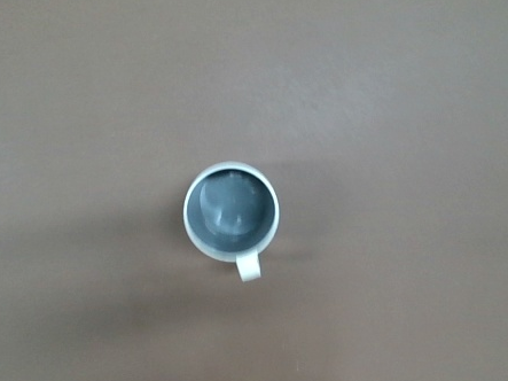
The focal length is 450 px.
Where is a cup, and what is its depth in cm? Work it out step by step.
Location: (232, 204)
Edges: (214, 258), (248, 166)
Size in the image = sqrt((248 - 214)**2 + (258 - 166)**2) = 98 px
True size ~ 9.5 cm
Depth = focal length * true size / size in the image = 450 * 9.5 / 98 = 43.6 cm
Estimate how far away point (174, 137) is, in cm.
45.7
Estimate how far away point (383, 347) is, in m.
0.50
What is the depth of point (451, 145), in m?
0.46
